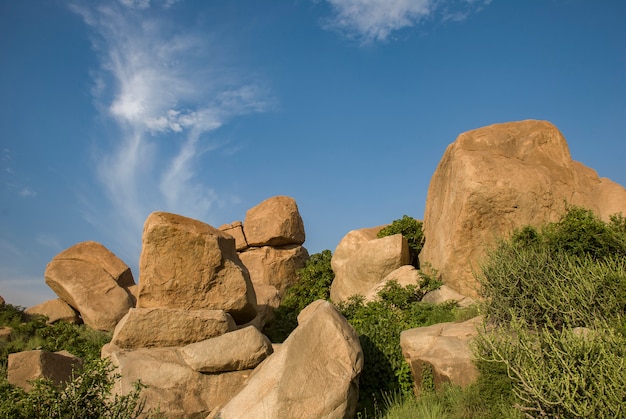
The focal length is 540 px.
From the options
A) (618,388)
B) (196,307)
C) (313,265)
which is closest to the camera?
(618,388)

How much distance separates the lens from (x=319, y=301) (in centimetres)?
897

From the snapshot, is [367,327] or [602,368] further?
[367,327]

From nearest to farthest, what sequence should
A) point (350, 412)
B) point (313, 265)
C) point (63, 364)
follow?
point (350, 412)
point (63, 364)
point (313, 265)

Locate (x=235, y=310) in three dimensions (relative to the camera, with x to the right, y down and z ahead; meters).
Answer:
(-1.60, 2.08, 11.21)

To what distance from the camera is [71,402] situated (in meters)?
6.08

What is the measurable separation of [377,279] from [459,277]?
2.66 meters

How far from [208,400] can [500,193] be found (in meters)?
8.74

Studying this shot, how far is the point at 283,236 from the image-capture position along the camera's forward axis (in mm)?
19875

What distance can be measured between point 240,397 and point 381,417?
240 cm

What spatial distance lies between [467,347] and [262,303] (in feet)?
25.8

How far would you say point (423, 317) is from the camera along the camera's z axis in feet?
40.1

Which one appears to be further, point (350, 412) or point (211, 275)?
point (211, 275)

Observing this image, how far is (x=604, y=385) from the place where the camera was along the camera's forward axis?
588 centimetres

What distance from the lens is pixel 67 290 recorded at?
736 inches

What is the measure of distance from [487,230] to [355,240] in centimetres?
523

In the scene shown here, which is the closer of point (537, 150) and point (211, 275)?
point (211, 275)

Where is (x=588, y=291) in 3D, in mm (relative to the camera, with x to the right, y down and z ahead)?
(4626, 1377, 9125)

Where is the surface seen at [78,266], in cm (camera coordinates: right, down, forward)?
(-831, 202, 1927)

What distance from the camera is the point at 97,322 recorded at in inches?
714

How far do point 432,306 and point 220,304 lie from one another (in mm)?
4987

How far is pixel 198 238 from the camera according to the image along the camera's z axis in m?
10.9

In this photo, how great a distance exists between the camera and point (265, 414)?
273 inches
